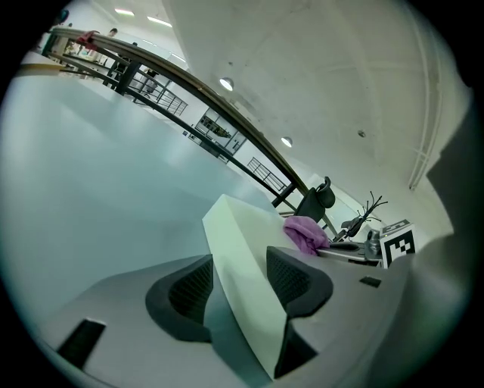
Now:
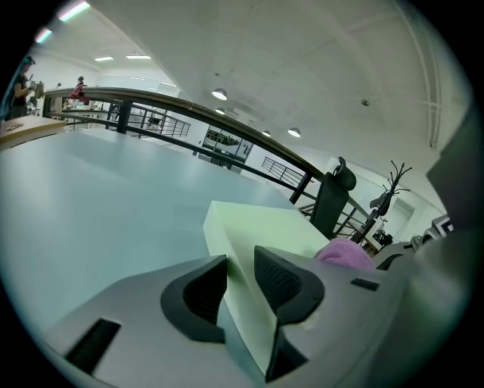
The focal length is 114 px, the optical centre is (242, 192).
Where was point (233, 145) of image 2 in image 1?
[224, 137]
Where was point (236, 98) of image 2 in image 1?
[241, 92]
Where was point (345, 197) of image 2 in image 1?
[321, 213]
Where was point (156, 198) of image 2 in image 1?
[148, 175]
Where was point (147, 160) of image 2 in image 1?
[142, 129]
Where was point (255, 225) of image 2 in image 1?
[257, 226]
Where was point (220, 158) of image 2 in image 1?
[211, 145]
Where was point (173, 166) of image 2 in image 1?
[168, 143]
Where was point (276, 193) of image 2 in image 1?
[260, 194]
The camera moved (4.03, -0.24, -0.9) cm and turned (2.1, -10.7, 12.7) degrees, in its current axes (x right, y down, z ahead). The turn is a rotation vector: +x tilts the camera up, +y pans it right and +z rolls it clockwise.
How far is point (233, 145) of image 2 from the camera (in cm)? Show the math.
In image 1: (224, 137)
Lens distortion: small
Without the rotation = (224, 137) rotated by (-2.1, 10.7, -12.7) degrees = (235, 146)
Parallax in x = 235 - 233 = 2 px, too small to triangulate
Depth by eye ≈ 652.7 cm
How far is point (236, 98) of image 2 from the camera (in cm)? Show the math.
In image 1: (241, 92)
Lens distortion: too large to triangulate
Depth by eye ≈ 416.5 cm
